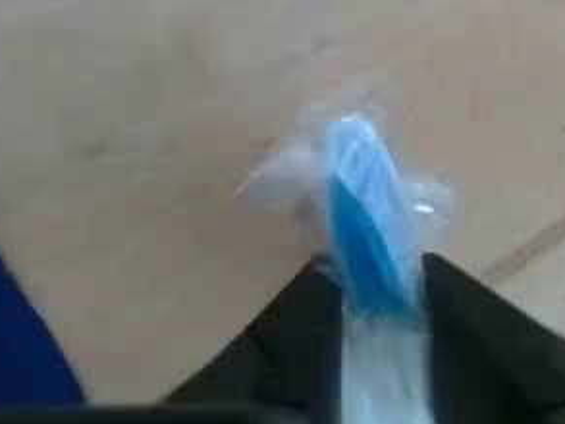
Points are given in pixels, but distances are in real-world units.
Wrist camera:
direct distance the point at (294, 386)–the point at (510, 222)	0.085 meters
viewer distance to the point at (16, 313)	0.106 meters
direct distance the point at (402, 0)–the point at (16, 313)	0.088 meters
nearest pick (the point at (510, 222), the point at (402, 349))	The point at (402, 349)
true distance the point at (145, 45) to the point at (402, 349)	0.066 meters
camera depth of the point at (145, 45)	0.104 meters
lens-to-point at (294, 386) distance	0.064 meters
